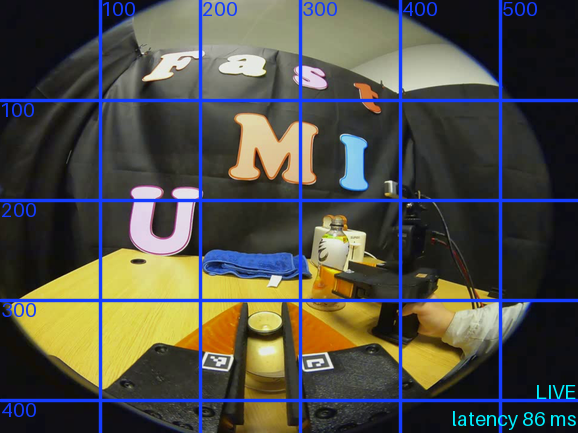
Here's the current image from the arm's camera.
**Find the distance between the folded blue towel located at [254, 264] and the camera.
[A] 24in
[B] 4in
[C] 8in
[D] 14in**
A

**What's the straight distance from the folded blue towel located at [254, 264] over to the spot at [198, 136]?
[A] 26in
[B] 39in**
A

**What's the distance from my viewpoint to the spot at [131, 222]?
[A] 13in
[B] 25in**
B

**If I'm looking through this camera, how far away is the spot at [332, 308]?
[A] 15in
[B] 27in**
A

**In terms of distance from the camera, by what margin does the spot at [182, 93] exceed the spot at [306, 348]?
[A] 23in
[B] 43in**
A

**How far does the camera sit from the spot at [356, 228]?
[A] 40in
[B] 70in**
A

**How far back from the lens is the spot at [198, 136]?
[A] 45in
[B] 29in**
B

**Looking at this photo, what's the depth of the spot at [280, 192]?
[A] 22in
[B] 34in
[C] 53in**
B

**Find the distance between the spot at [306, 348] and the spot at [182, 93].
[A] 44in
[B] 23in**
A

